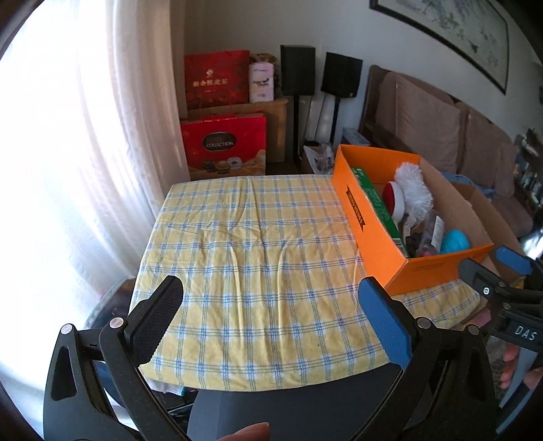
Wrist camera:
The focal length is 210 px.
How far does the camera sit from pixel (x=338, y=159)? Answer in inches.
15.7 inches.
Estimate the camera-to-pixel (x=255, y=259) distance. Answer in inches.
12.2 inches.
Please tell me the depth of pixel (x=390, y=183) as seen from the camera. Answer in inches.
14.8 inches.
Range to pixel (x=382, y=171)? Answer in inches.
17.2 inches.
